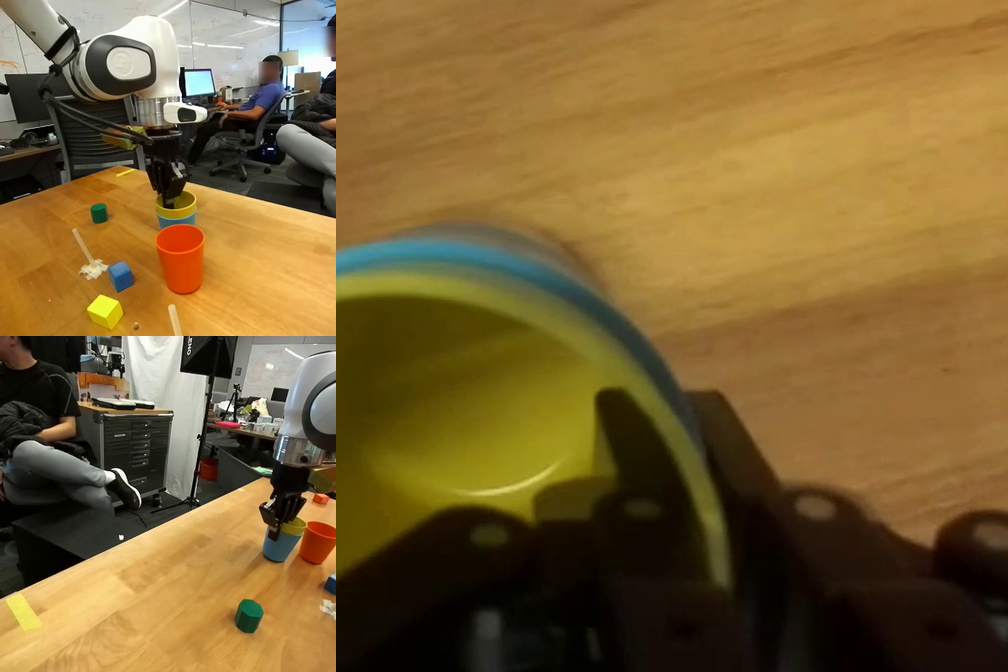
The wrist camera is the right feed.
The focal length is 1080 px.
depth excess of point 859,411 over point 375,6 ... 0.041 m
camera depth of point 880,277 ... 0.240 m
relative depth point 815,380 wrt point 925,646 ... 0.144 m
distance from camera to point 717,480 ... 0.145 m
